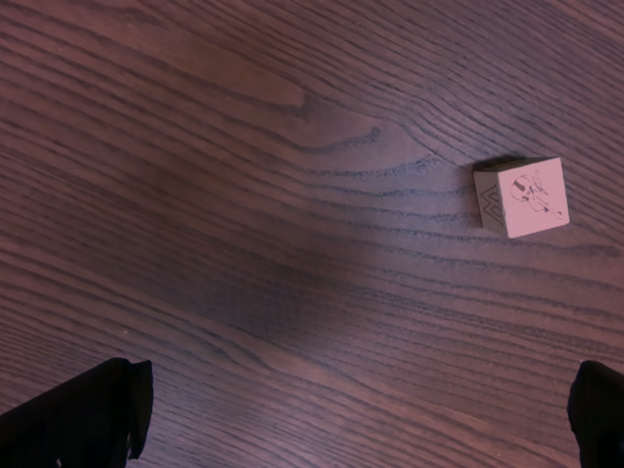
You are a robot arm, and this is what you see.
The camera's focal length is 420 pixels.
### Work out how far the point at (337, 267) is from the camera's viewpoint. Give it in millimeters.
216

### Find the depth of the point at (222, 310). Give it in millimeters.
218

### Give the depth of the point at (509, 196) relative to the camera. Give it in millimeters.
182

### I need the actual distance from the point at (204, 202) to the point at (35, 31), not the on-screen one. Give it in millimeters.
104

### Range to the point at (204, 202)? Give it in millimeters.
210

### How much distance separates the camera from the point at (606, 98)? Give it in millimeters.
205

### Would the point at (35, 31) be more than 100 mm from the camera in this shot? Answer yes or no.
yes

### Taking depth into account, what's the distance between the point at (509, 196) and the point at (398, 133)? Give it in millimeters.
62

